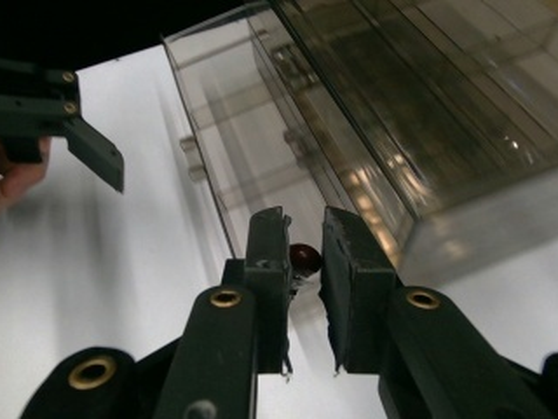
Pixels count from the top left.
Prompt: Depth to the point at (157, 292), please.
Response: 24.4 cm

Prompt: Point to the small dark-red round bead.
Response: (306, 257)

